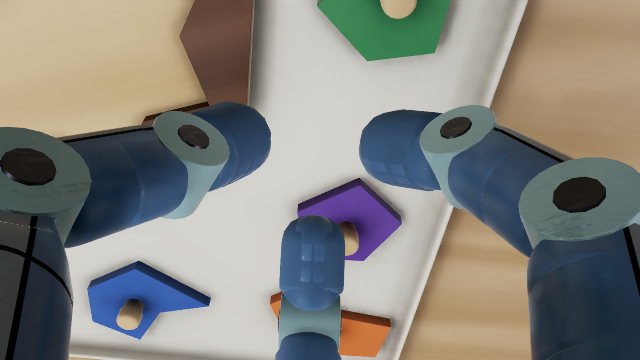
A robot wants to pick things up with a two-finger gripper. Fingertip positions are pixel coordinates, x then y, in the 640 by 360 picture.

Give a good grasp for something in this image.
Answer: [[106, 298], [160, 315]]

